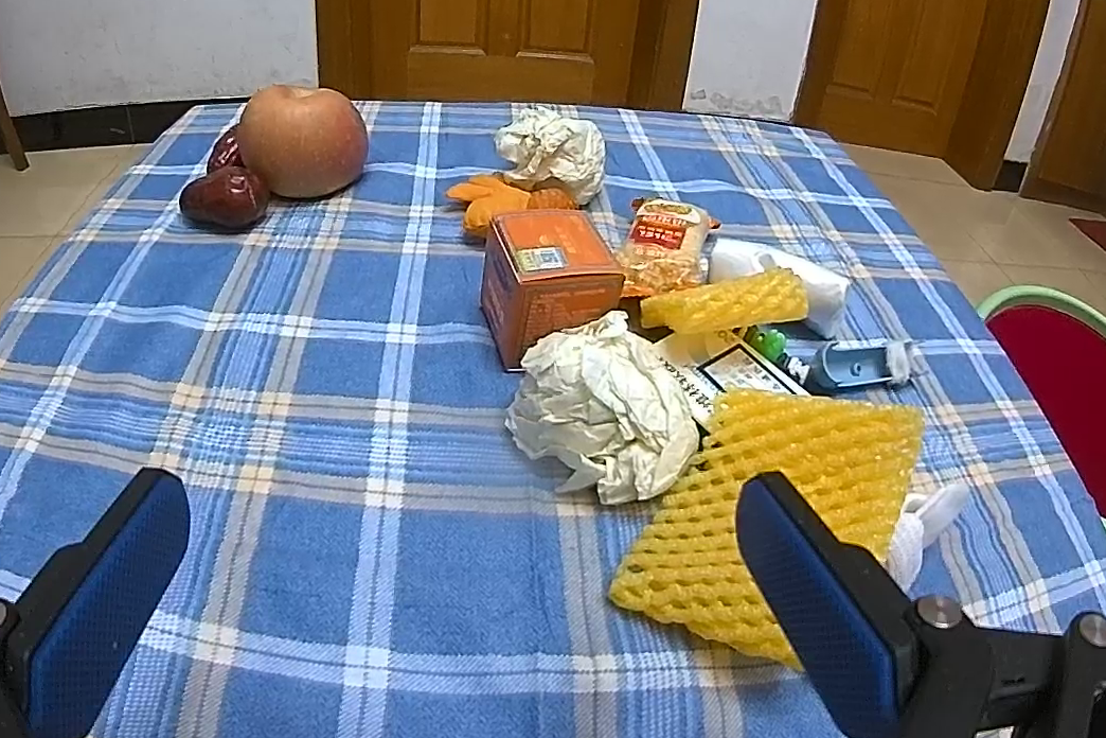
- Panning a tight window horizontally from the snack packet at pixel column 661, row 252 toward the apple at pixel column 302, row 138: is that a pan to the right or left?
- Left.
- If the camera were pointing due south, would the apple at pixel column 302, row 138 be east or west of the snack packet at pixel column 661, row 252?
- East.
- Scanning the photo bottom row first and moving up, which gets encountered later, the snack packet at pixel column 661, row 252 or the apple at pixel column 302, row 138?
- The apple.
